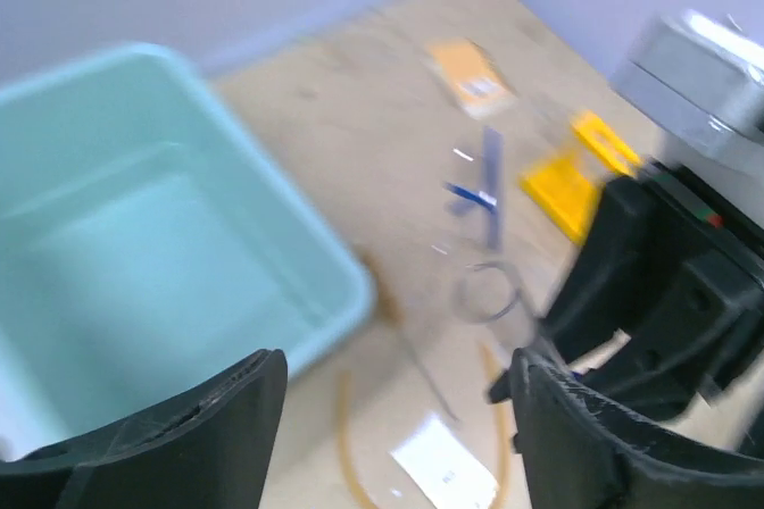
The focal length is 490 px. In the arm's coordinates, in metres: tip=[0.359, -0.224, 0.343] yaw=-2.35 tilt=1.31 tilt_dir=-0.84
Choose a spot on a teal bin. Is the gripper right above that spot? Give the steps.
Teal bin: pixel (142, 260)
Going straight down, the gripper lands at: (330, 467)
Gap right in the image ≈ -0.191 m
Gap up in the image ≈ 0.173 m
Image right, in the arm's axes = (cos(yaw), sin(yaw)) = (cos(-2.35), sin(-2.35)) = (-0.703, -0.711)
Image up, in the arm's axes = (-sin(yaw), cos(yaw)) = (0.711, -0.703)
Move = gap right × image right + gap up × image up = -0.191 × (-0.703, -0.711) + 0.173 × (0.711, -0.703) = (0.257, 0.014) m
Target = tip + move = (0.359, -0.224) + (0.257, 0.014) = (0.616, -0.210) m
Distance to move = √(0.257² + 0.014²) = 0.257 m
Lined up (within 0.02 m)? 0.257 ≥ 0.02, so no
